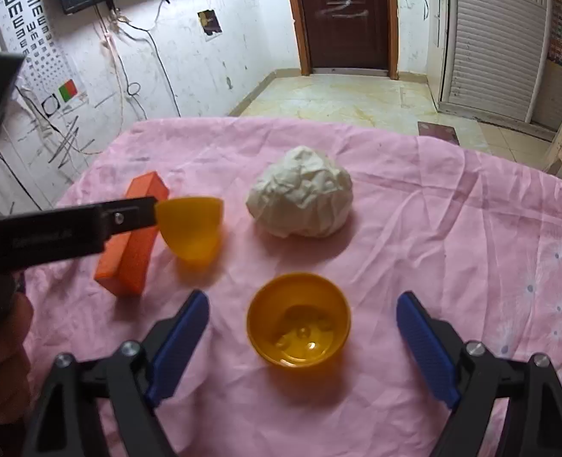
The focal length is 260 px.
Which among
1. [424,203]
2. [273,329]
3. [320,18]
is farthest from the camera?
[320,18]

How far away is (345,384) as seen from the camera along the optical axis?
0.095 m

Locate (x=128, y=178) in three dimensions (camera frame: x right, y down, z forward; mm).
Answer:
(-153, -49, 229)

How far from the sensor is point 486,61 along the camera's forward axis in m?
1.050

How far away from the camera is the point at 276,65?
7.366ft

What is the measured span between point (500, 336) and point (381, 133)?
0.512 feet

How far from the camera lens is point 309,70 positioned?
2193mm

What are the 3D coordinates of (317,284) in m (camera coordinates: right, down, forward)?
(0.015, 0.023, 0.108)

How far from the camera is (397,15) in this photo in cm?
146.5

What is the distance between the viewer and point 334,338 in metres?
0.104

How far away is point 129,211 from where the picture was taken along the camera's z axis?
12.7 cm

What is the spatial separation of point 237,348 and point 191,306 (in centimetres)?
3.6

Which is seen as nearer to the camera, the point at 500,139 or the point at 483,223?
the point at 483,223

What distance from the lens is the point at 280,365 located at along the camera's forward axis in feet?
0.290

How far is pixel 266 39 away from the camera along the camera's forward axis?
6.640ft

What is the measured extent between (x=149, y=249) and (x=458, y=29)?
1.889m

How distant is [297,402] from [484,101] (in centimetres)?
209.2

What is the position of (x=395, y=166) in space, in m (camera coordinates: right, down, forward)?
(0.075, -0.041, 0.158)

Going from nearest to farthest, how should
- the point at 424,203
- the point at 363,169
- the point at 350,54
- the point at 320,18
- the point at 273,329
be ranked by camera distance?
the point at 273,329 → the point at 424,203 → the point at 363,169 → the point at 320,18 → the point at 350,54

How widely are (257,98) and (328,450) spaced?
2331mm

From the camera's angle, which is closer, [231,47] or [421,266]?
[421,266]

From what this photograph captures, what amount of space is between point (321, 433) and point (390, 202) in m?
0.128

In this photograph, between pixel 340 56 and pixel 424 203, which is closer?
pixel 424 203
